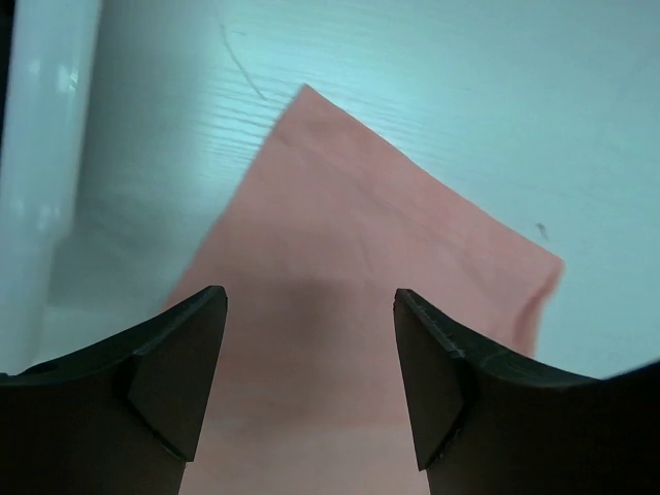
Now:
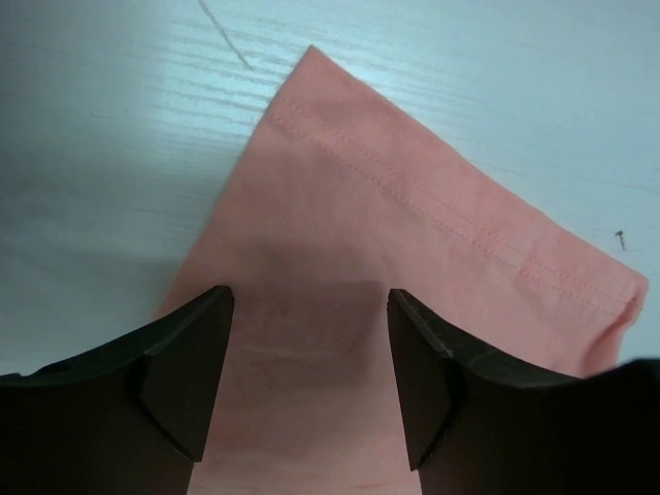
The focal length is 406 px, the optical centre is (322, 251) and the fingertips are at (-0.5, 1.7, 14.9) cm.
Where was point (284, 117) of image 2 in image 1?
[285, 131]
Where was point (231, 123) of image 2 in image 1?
[248, 135]
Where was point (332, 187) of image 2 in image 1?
[320, 182]
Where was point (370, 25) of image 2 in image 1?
[346, 71]
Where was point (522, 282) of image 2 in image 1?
[465, 260]
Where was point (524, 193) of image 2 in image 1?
[464, 192]
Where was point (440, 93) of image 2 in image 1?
[397, 118]
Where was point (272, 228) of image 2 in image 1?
[275, 211]
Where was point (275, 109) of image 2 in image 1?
[279, 127]
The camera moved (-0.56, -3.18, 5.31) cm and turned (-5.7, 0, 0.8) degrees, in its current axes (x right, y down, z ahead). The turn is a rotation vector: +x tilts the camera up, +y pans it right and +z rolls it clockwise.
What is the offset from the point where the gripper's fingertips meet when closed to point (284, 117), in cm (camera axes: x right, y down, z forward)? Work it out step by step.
In image 1: (285, 131)
Lens distortion: small
With the camera's turn undone = (285, 131) rotated by (5.7, 0, -0.8) degrees = (282, 86)
Parallax in y = 86 - 117 = -31 px
Pixels from centre = 86 - 251 = -165 px
Depth = (focal length × move down - pixels from centre × move ahead) / parallax = (406 × (-3.18) - (-165) × 5.31) / (-31) = (-1291.08 - (-876.15)) / (-31) = -414.93 / (-31) = 13.4 cm
Right of the camera = (x - centre x) × depth / focal length = (284 - 322) × 13.4 / 406 = -1.3 cm
Down from the camera = (y - centre y) × depth / focal length = (117 - 251) × 13.4 / 406 = -4.4 cm
Offset = (right, down, depth) - fingertips = (-1.3, -4.4, 13.4) - (-0.5, 1.7, 14.9) = (-0.8, -6.1, -1.5) cm
Between the fingers? no
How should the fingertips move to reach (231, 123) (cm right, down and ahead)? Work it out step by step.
In image 1: (248, 135)
Lens distortion: small
With the camera's turn undone = (248, 135) rotated by (5.7, 0, -0.8) degrees = (244, 91)
Parallax in y = 91 - 123 = -32 px
Pixels from centre = 91 - 251 = -160 px
Depth = (focal length × move down - pixels from centre × move ahead) / parallax = (406 × (-3.18) - (-160) × 5.31) / (-32) = (-1291.08 - (-849.6)) / (-32) = -441.48 / (-32) = 13.8 cm
Right of the camera = (x - centre x) × depth / focal length = (231 - 322) × 13.8 / 406 = -3.1 cm
Down from the camera = (y - centre y) × depth / focal length = (123 - 251) × 13.8 / 406 = -4.4 cm
Offset = (right, down, depth) - fingertips = (-3.1, -4.4, 13.8) - (-0.5, 1.7, 14.9) = (-2.6, -6.1, -1.1) cm
Between the fingers? no
